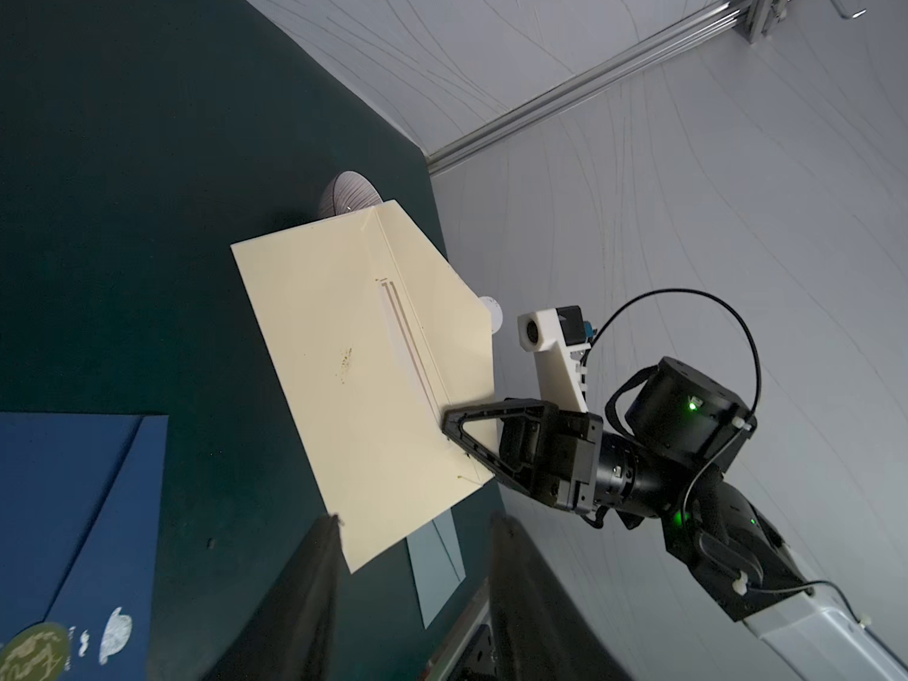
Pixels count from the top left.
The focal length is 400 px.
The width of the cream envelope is 151 millimeters.
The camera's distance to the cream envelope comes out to 288 millimeters.
